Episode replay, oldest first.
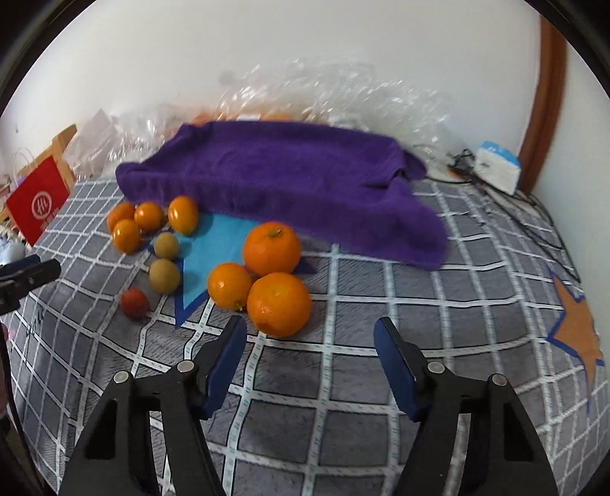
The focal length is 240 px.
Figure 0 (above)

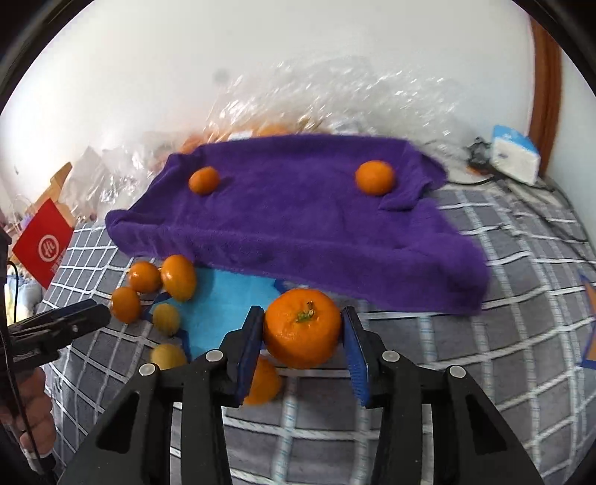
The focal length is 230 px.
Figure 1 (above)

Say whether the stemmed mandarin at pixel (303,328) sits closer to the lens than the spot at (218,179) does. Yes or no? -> Yes.
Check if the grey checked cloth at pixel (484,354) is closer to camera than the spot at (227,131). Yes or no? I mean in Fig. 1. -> Yes.
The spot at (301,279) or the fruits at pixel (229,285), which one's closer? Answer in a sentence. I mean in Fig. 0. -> The fruits at pixel (229,285) sit closer.
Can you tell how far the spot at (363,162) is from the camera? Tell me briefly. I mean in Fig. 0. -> Approximately 0.295 m.
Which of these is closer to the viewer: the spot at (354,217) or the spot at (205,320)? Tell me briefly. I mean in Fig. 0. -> Looks like the spot at (205,320).
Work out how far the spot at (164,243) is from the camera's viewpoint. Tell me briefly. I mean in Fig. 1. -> 0.189 m from the camera.
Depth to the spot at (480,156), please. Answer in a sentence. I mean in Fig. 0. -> It's roughly 0.300 m from the lens.
